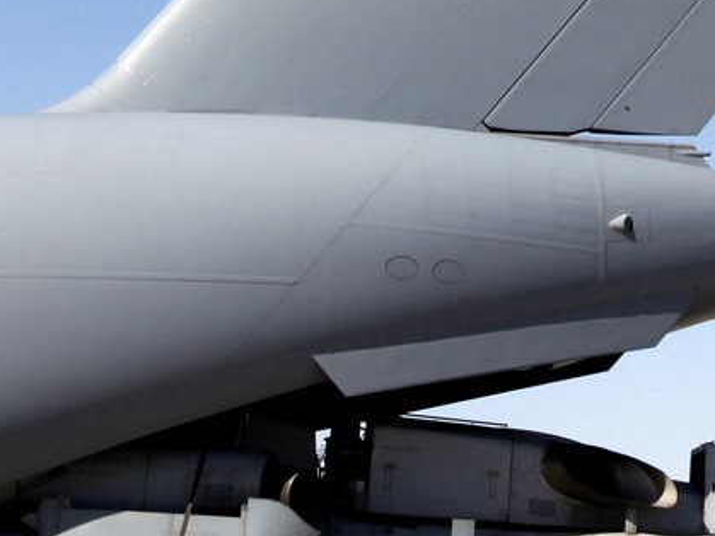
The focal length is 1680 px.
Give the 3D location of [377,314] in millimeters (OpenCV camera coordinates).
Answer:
(160, 369, 13177)

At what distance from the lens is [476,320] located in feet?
44.1

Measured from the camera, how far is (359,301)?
13.1 metres

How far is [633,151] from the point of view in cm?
1457

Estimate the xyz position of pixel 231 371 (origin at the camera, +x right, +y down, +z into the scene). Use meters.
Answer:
(-0.98, 0.80, 12.97)

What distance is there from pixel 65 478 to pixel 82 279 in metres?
1.72

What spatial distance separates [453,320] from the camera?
1336 cm

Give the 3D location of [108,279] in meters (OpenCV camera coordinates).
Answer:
(-1.89, 0.09, 12.77)

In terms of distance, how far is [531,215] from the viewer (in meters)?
13.6

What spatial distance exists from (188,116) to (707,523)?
566cm

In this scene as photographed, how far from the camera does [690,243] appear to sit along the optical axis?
13.8m

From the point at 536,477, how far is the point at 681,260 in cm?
221

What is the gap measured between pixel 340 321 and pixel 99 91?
3.16 meters

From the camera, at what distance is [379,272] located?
43.2 ft

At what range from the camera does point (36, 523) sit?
1315cm

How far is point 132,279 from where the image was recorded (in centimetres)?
1280

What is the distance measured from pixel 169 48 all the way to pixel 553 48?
10.8 ft

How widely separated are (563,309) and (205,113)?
3391mm
